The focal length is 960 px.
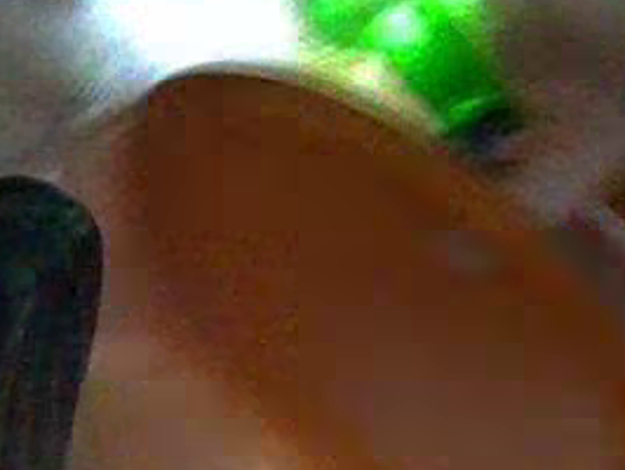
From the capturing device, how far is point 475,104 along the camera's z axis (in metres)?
0.369

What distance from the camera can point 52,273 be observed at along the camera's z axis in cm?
8.2

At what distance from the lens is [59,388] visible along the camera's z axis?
0.287ft

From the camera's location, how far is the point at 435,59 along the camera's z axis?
0.375 meters

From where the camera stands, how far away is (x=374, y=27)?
1.259 ft

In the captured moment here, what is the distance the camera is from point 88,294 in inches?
3.80

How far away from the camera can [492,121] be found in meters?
0.369
